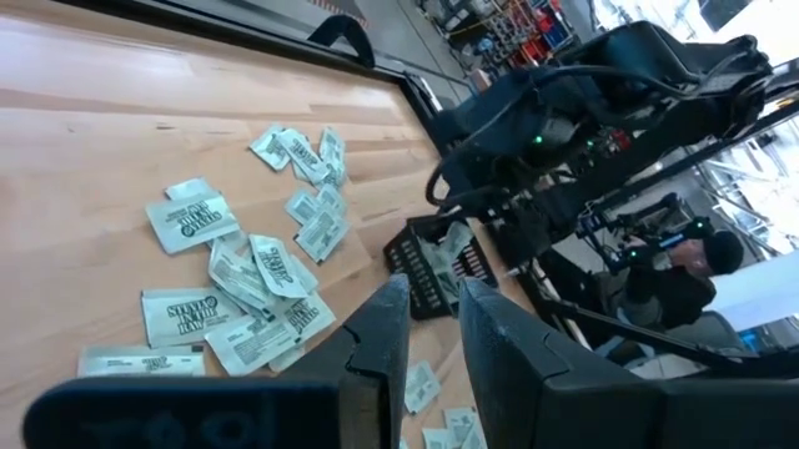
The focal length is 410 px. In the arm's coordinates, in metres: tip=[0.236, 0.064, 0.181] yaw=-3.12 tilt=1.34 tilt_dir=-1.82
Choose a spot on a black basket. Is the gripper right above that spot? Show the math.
Black basket: pixel (406, 261)
Going straight down, the gripper lands: below the image
Offset right in the image: about 0.162 m
Offset up in the image: about 0.236 m
Image right, in the arm's axes = (cos(yaw), sin(yaw)) = (cos(-3.12), sin(-3.12)) = (-1.000, -0.022)
Image up, in the arm's axes = (-sin(yaw), cos(yaw)) = (0.022, -1.000)
Move = offset right * image right + offset up * image up = 0.162 * (-1.000, -0.022) + 0.236 * (0.022, -1.000) = (-0.157, -0.240) m
New position = tip + move = (0.236, 0.064) + (-0.157, -0.240) = (0.079, -0.176) m
Distance to move = sqrt((-0.157)^2 + (-0.240)^2) = 0.287 m
Lined up (within 0.02 m)? 0.287 >= 0.02, so no
